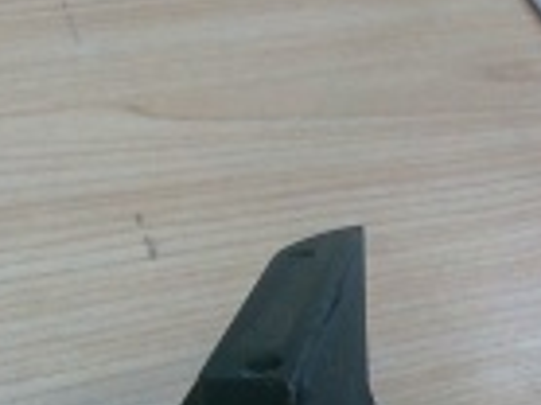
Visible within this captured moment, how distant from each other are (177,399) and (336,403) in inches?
2.73

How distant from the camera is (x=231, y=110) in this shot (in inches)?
7.93

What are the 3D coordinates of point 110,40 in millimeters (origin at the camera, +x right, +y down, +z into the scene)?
(-35, -37, 212)

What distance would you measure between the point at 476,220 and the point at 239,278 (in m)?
0.056

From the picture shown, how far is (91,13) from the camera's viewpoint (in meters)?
0.218

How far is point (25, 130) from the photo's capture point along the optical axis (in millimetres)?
191

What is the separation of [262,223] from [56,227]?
39mm

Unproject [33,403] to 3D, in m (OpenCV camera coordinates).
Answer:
(-0.039, 0.034, 0.152)

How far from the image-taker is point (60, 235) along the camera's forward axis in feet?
0.573

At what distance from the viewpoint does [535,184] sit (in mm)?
196

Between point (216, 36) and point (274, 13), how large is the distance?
0.73 inches

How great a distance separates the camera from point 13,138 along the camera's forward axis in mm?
189

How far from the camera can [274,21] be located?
224 mm

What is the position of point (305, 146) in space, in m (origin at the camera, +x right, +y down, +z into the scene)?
(0.009, -0.013, 0.197)

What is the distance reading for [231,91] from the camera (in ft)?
0.675

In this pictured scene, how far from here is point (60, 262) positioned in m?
0.170

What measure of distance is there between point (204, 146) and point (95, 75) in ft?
0.099
